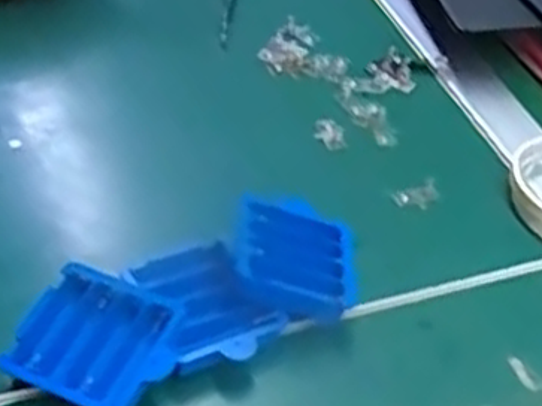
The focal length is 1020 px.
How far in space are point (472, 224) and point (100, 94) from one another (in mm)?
250

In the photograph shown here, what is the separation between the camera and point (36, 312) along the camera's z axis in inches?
19.83

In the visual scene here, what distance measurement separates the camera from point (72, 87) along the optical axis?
673 millimetres

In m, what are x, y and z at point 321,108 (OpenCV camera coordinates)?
(0.033, -0.061, 0.667)

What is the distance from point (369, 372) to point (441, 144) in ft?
0.669

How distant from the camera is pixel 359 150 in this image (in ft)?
2.125

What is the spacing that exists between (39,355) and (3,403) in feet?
0.091

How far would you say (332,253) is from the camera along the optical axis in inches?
21.71

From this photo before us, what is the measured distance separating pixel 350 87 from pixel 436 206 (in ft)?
0.362

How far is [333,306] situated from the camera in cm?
52.2

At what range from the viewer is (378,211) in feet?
2.017

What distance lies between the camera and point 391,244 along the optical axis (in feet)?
2.009

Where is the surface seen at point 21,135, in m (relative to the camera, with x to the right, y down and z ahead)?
(-0.152, -0.041, 0.630)

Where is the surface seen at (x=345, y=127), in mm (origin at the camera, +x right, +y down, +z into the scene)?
(48, -48, 658)

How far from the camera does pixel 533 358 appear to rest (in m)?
0.534

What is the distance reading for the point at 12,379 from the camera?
0.492 m
